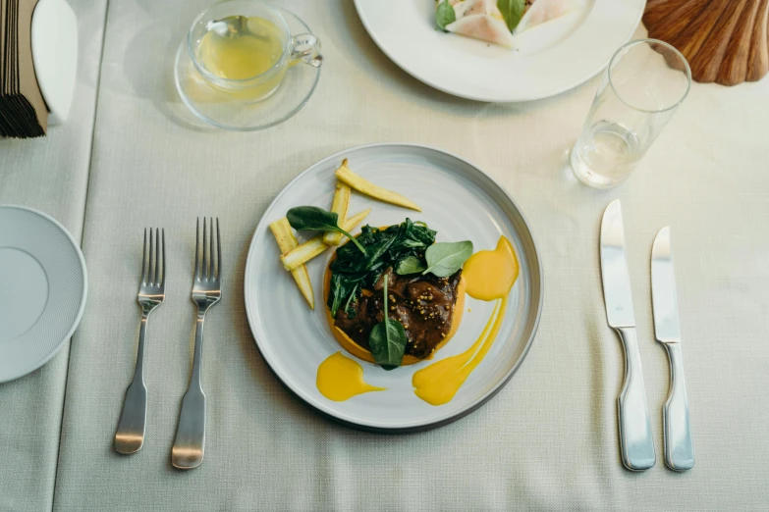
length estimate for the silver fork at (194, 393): 197 millimetres.
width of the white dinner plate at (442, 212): 238 millimetres.
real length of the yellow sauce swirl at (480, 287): 143 millimetres.
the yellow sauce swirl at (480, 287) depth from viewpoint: 682 millimetres.
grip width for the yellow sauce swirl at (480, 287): 42 millimetres.
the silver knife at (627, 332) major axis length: 219 millimetres.
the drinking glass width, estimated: 64 millimetres.
